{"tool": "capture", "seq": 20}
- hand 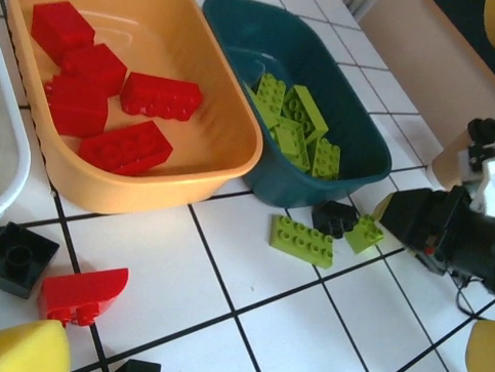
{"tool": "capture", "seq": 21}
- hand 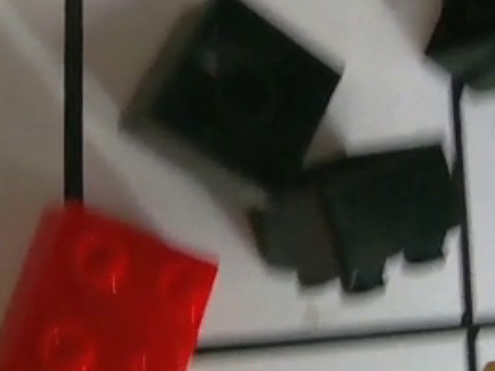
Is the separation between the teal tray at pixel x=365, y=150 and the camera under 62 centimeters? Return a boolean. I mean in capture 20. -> True
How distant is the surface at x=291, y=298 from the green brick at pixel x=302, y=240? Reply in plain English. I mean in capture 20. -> Going straight from the green brick at pixel x=302, y=240 to the surface at x=291, y=298 covers 5.4 centimeters.
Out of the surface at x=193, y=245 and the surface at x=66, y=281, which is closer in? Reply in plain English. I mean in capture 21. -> Comparing how far the surface at x=193, y=245 and the surface at x=66, y=281 are from the camera, the nearer is the surface at x=66, y=281.
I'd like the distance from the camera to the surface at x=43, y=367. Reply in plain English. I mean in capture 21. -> Along the camera's viewing axis, the surface at x=43, y=367 is 12.4 centimeters out.
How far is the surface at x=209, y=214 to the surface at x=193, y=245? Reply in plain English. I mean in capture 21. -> Measured in 3D, the distance from the surface at x=209, y=214 to the surface at x=193, y=245 is 0.8 centimeters.
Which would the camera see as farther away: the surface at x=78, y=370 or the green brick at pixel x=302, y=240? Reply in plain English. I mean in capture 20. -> Out of the surface at x=78, y=370 and the green brick at pixel x=302, y=240, the one further from the camera is the green brick at pixel x=302, y=240.
